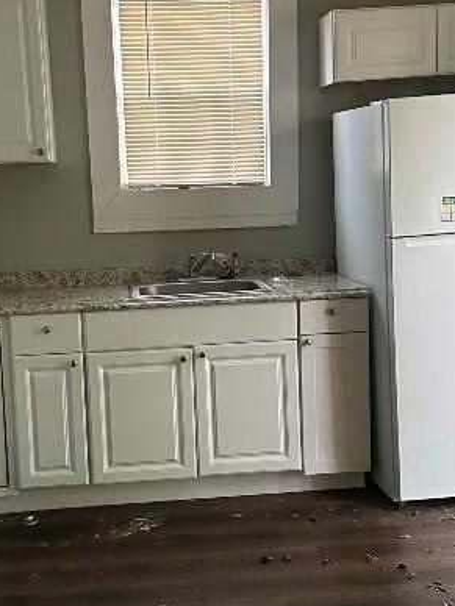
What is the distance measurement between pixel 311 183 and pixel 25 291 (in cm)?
139

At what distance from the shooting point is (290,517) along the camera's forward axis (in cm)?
342

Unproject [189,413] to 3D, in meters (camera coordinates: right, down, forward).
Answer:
(-0.15, 0.44, 3.45)

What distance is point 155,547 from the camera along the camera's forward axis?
3.17m

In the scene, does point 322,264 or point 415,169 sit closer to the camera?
point 415,169

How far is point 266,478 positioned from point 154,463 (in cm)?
49

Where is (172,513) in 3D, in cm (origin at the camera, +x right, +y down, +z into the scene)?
(-22, 85, 348)

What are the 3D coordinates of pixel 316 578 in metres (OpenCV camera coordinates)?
(0.29, 0.92, 2.91)

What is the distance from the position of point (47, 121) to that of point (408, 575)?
7.33 ft

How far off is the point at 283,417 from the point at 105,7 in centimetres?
193

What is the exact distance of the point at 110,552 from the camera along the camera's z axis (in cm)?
314

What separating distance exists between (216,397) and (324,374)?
45 cm

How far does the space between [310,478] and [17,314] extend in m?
1.40

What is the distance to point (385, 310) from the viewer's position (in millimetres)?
3357

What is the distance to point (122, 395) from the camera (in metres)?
3.41

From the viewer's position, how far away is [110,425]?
3418mm

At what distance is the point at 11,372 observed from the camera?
11.0 feet

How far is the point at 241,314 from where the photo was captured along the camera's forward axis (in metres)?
3.43

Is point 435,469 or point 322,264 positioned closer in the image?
point 435,469

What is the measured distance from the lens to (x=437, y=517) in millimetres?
3383
